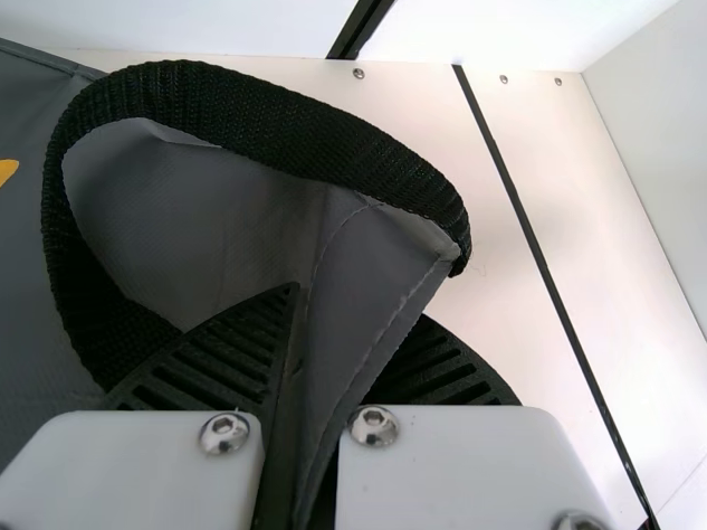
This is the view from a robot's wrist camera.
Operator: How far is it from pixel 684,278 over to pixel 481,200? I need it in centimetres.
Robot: The distance is about 40.6cm.
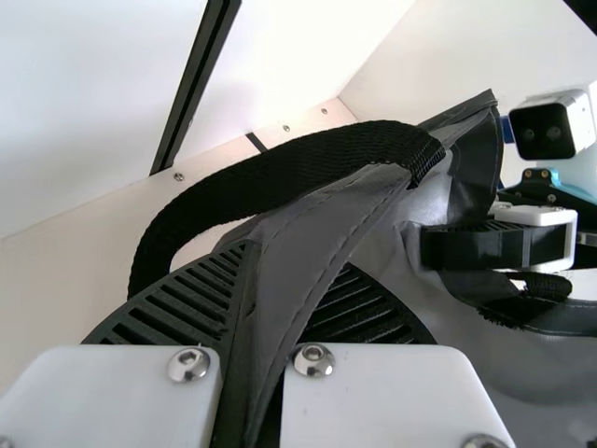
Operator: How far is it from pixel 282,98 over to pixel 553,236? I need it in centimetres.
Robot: The distance is about 48.5cm.
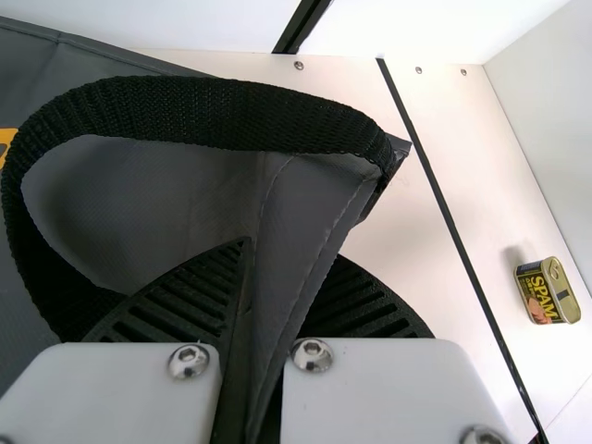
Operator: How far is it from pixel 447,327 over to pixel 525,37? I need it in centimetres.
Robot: The distance is about 56.9cm.
